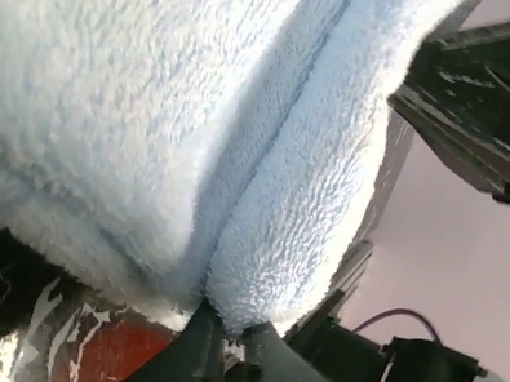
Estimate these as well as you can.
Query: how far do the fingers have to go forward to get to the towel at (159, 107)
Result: 10 millimeters.
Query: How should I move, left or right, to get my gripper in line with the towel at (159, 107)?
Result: Left.
